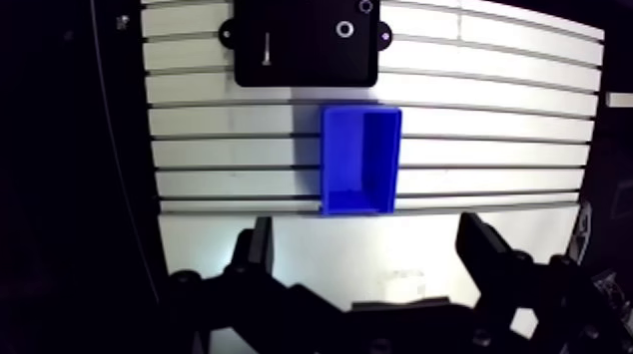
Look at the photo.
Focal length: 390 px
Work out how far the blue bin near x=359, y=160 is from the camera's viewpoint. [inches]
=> Approximately 22.8 in
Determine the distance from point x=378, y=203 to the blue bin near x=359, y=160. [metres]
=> Approximately 0.072 m
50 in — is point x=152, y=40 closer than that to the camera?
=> Yep
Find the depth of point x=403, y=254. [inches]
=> Approximately 25.3 in
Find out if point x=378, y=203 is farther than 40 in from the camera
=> Nope
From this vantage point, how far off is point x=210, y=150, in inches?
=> Approximately 21.9 in
